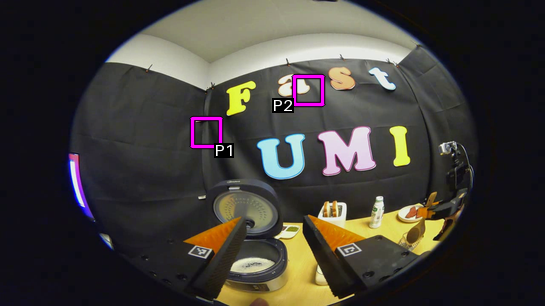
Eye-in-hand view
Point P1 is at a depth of 43.4 in.
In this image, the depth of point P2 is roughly 34.4 in.
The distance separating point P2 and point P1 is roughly 36.7 in.
